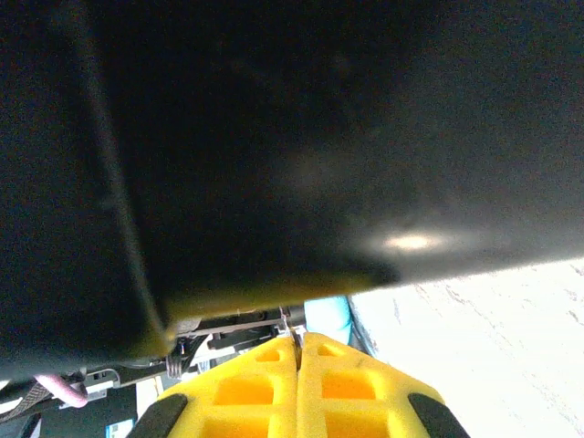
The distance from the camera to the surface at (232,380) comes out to 7.2 cm.
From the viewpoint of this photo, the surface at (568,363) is 10.8 cm away.
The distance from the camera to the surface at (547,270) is 10.7 cm.
